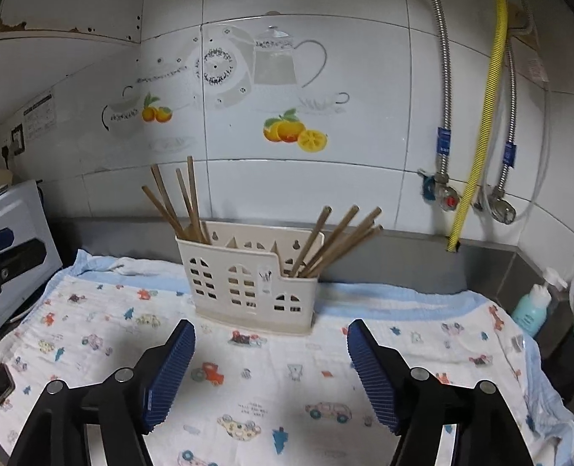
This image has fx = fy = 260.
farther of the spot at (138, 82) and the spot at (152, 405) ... The spot at (138, 82).
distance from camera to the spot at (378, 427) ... 22.8 cm.
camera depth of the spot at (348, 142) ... 38.8 cm.
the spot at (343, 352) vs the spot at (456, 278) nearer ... The spot at (343, 352).
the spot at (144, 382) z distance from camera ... 6.4 cm.
